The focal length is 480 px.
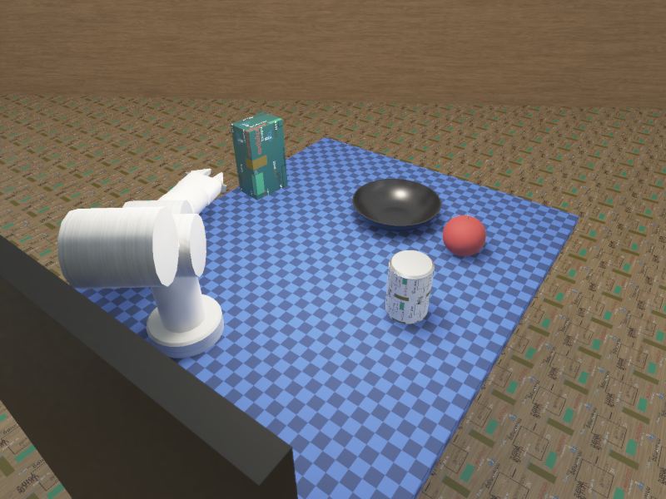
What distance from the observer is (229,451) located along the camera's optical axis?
0.648 feet

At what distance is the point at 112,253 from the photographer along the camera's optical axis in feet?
1.667

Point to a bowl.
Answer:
[396, 204]

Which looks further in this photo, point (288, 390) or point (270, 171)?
point (270, 171)

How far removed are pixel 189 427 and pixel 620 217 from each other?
280.1cm

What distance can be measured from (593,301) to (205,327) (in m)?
1.807

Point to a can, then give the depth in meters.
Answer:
[409, 286], 0.761 meters

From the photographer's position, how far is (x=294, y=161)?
129.5 centimetres

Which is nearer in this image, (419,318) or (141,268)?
(141,268)

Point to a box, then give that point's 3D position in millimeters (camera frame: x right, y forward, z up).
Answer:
(260, 155), at (-166, 1084, 215)

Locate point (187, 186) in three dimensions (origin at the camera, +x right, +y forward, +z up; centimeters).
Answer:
(-27.9, 91.4, 12.1)

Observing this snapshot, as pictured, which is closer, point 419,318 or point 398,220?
point 419,318

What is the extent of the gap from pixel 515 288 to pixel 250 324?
0.491 metres

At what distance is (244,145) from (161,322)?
1.522ft

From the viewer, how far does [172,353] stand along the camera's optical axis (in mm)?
753

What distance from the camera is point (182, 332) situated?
29.94 inches

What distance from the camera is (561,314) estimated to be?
1.952 metres

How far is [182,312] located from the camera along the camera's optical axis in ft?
2.415

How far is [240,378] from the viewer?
731 mm

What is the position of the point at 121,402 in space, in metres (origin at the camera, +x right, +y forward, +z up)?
(-0.115, 0.260, -0.083)
